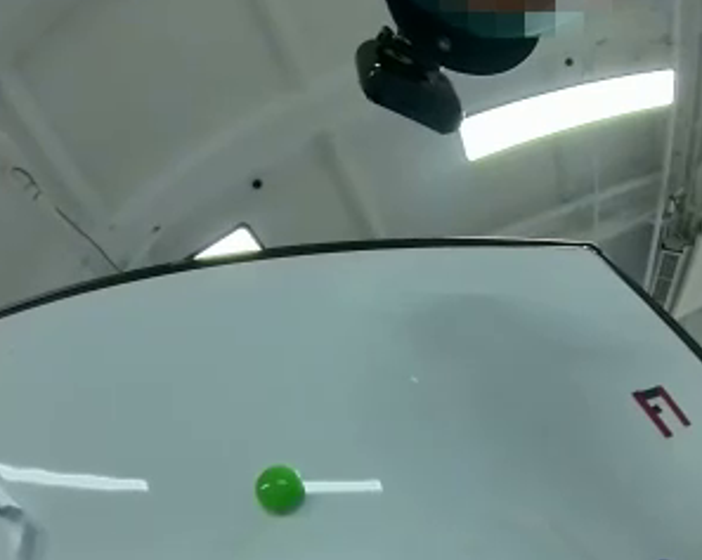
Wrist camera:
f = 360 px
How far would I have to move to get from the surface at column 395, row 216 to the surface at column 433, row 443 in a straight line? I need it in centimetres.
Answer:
230.2 centimetres
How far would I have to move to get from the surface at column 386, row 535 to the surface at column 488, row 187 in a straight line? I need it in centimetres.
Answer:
247.5 centimetres
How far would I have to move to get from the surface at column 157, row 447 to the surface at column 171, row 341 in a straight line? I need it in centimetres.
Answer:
11.4 centimetres
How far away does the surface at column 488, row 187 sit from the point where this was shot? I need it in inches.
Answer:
92.5 inches
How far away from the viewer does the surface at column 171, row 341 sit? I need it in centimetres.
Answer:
33.5 centimetres
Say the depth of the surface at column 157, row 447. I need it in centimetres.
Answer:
24.1 centimetres
